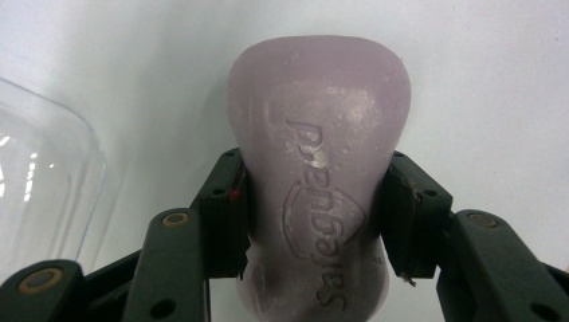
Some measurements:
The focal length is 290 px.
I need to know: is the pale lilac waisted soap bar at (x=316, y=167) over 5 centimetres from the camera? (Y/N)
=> Y
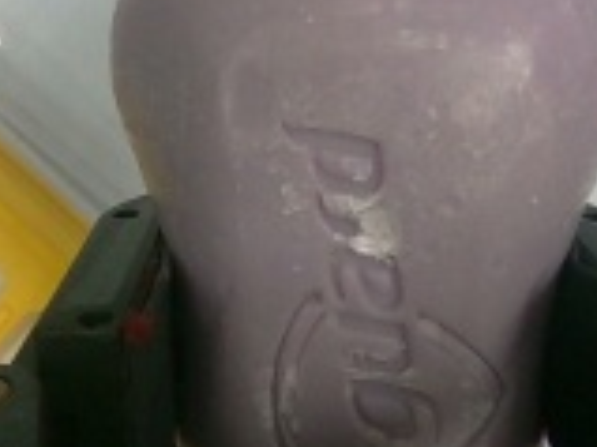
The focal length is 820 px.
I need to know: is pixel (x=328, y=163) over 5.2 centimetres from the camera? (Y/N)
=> Y
